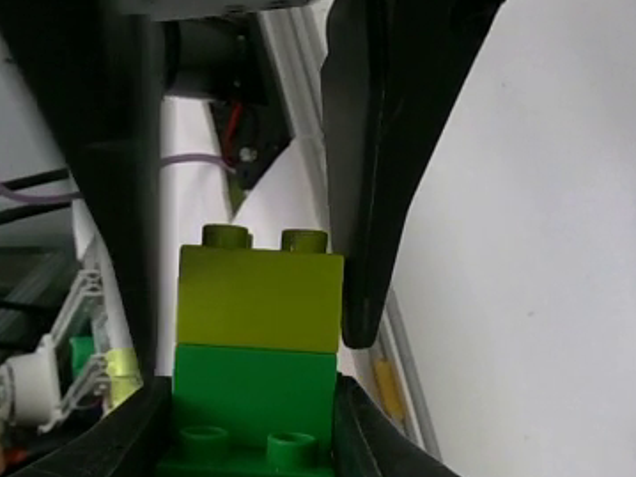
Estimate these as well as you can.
Say which is nearer to the lens: the point at [362, 380] or the point at [13, 375]. The point at [362, 380] is the nearer one.
Q: distance between the point at [64, 109] and the dark green brick near [250, 390]? Measure in inches. The distance is about 2 inches.
I'd like to know how much farther the point at [310, 148] is than the dark green brick near [250, 390] from where the camera is. Measure in inches. The gap is 14 inches.
Tell me which of the point at [587, 93] and the point at [466, 321] sits nearer to the lens. Looks like the point at [587, 93].
From the camera, how far is the point at [146, 469]? Measure in inches. It's 4 inches away.
Please report the distance between the lens and the point at [64, 109]. Measure in inches. The depth is 4 inches.
Could you tell me how far apart the point at [587, 93] and the point at [466, 321] really are? Measure in inches. Around 5 inches.
